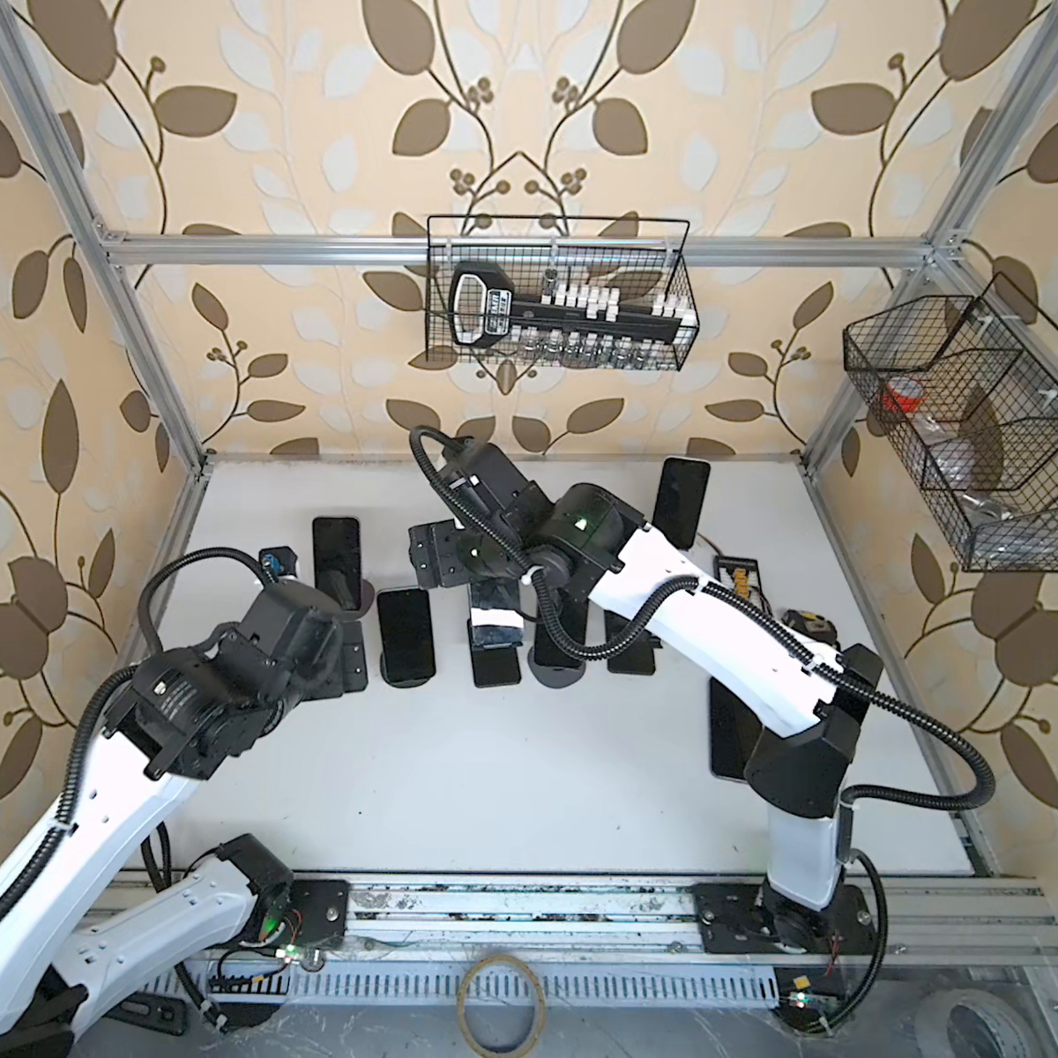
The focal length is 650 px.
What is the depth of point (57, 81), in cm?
80.0
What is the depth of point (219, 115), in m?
0.825
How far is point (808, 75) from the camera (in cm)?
78.2
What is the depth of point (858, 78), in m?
0.785
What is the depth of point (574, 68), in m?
0.781
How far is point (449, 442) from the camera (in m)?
0.622
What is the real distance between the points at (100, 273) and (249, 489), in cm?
41.7
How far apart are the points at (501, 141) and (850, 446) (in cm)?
80.4
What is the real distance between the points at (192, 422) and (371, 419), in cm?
34.0
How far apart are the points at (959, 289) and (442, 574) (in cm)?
81.1
